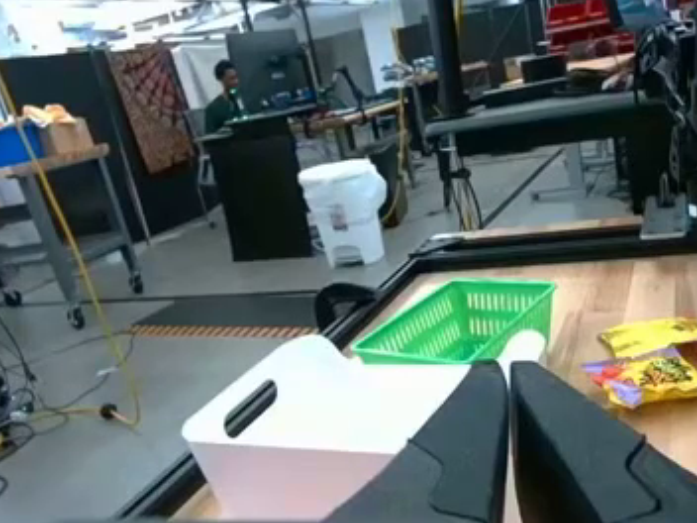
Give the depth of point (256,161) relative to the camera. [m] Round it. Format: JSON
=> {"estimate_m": 4.7}
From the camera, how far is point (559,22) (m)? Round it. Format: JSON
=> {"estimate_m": 3.0}
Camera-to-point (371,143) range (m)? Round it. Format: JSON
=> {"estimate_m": 5.2}
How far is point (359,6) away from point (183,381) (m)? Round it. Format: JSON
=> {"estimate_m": 3.6}
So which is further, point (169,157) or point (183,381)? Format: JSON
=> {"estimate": "point (169,157)"}
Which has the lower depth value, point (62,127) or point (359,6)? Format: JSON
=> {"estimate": "point (62,127)"}
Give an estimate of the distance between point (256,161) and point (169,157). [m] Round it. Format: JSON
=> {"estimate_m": 1.3}
